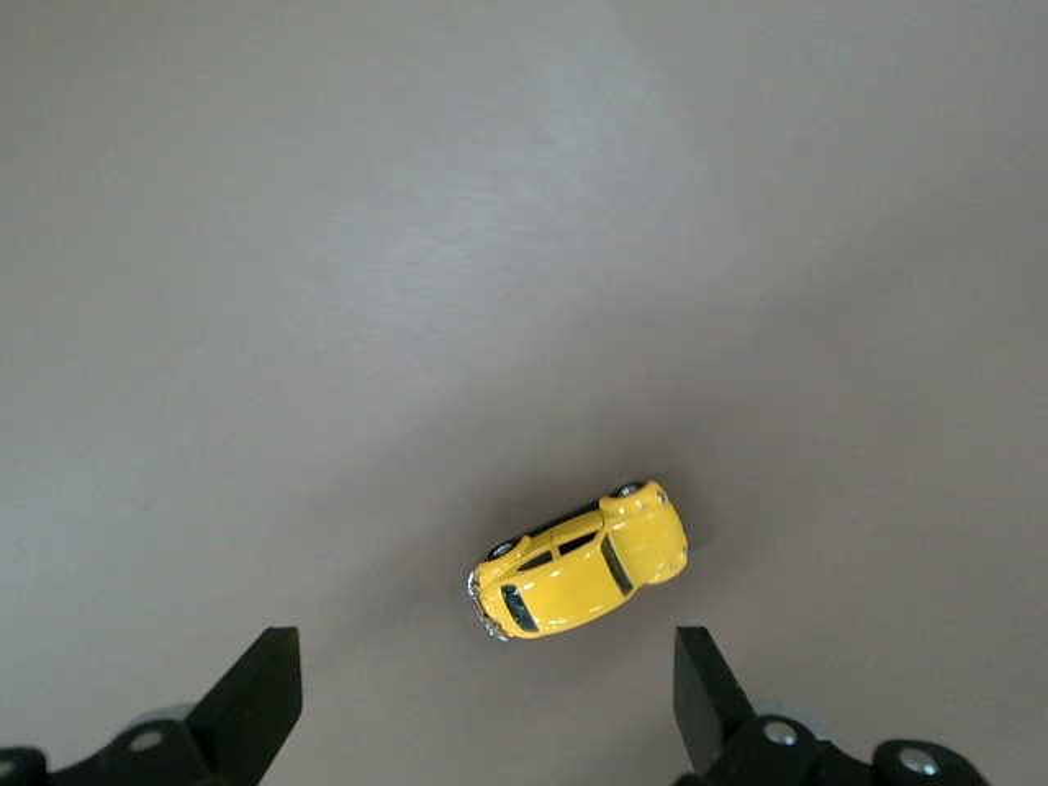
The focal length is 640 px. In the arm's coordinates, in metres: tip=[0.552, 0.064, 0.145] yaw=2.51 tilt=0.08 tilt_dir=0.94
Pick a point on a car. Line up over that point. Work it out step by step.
Car: at (583, 559)
Going straight down, the gripper lands at: (508, 473)
Offset right in the image ~ 0.034 m
Offset up in the image ~ -0.032 m
Image right, in the arm's axes = (cos(yaw), sin(yaw)) = (cos(2.51), sin(2.51)) = (-0.807, 0.590)
Image up, in the arm's axes = (-sin(yaw), cos(yaw)) = (-0.590, -0.807)
Move = offset right * image right + offset up * image up = 0.034 * (-0.807, 0.590) + (-0.032) * (-0.590, -0.807) = (-0.009, 0.046) m
Target = tip + move = (0.552, 0.064) + (-0.009, 0.046) = (0.543, 0.110) m
Length of the move = sqrt((-0.009)**2 + 0.046**2) = 0.047 m
Lined up before the move (within 0.02 m)? 0.047 >= 0.02, so no
